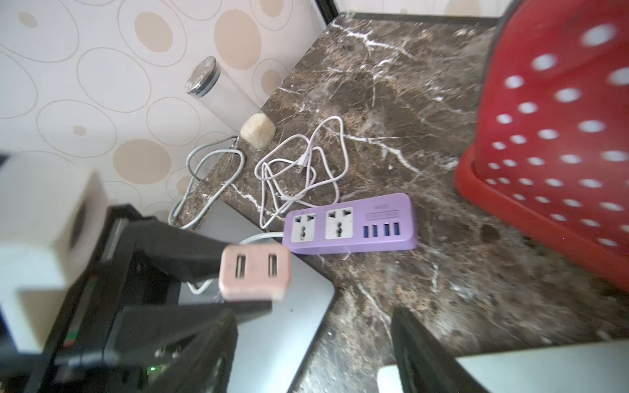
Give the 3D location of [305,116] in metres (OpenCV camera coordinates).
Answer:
(-0.015, -0.140, 0.420)

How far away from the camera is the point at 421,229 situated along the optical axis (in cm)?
23.6

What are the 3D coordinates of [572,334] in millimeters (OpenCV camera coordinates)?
(186, 94, 157)

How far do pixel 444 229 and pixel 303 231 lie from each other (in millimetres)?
155

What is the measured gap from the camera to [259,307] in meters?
0.136

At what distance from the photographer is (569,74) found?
89mm

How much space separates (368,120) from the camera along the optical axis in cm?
33.5

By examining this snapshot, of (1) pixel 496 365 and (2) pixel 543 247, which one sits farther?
(2) pixel 543 247

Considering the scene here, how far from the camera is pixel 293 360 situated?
237 mm

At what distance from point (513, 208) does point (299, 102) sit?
37.8 cm

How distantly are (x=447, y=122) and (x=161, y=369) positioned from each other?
0.340 metres

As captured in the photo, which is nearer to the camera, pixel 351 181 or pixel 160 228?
pixel 160 228

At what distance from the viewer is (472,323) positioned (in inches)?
7.35

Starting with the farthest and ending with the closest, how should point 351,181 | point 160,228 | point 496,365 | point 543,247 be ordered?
1. point 351,181
2. point 543,247
3. point 496,365
4. point 160,228

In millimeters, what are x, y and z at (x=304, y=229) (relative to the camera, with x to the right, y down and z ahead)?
(-11, 41, 280)

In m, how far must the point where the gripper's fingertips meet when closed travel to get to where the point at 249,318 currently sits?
0.066

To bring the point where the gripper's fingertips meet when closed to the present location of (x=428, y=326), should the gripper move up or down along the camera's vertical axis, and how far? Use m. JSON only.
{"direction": "down", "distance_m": 0.061}

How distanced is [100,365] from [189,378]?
0.273ft

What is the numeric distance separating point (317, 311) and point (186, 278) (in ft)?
0.474

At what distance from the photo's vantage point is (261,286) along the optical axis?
0.402ft

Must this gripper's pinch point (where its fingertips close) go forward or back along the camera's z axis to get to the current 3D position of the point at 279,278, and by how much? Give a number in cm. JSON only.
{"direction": "forward", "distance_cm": 3.1}

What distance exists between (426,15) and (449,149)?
0.282 metres

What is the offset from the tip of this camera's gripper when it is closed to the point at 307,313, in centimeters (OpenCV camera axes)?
(-0.8, 7.5, 15.4)

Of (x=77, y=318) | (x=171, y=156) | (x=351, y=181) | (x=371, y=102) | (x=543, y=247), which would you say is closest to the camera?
(x=77, y=318)

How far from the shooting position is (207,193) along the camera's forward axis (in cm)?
49.0

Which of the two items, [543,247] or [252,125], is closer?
[543,247]

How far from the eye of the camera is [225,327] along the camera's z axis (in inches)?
3.34
